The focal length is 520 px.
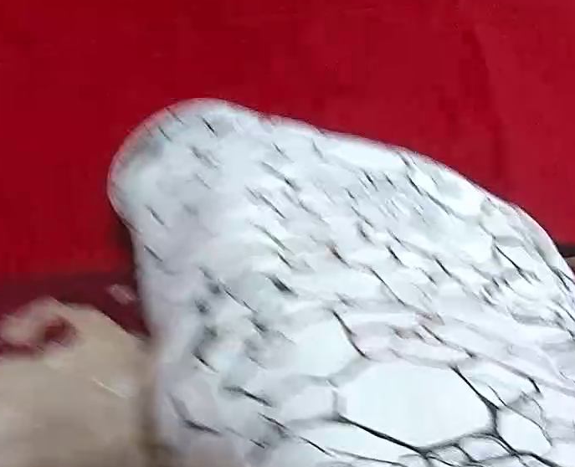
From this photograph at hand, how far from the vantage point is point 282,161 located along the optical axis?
252mm

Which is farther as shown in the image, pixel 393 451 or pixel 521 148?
pixel 521 148

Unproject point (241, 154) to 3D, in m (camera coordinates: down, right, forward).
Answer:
(-0.041, -0.022, 0.259)

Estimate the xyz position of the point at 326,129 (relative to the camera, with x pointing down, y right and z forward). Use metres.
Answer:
(-0.085, 0.032, 0.412)

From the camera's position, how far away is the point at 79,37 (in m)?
0.359

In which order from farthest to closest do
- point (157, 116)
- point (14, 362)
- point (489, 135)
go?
1. point (489, 135)
2. point (157, 116)
3. point (14, 362)

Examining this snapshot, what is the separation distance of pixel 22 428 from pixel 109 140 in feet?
0.742

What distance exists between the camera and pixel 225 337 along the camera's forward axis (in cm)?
16.4

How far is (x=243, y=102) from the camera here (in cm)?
39.4

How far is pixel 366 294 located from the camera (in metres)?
0.177

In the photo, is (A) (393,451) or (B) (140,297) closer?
(A) (393,451)

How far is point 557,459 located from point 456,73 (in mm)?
405

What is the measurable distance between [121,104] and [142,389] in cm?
22.9

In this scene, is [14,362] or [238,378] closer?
[238,378]

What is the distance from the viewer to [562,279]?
0.243 meters

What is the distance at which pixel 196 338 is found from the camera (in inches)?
6.74

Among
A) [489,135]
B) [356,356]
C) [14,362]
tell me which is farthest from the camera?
[489,135]

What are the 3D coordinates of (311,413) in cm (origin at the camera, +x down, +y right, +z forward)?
(4.8, 0.7, 13.2)

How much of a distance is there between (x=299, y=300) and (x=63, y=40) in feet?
1.009

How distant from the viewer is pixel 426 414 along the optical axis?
0.425 ft

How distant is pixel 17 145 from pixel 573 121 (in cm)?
55.3

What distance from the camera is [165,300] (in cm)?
20.0

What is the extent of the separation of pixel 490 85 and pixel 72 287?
417 mm
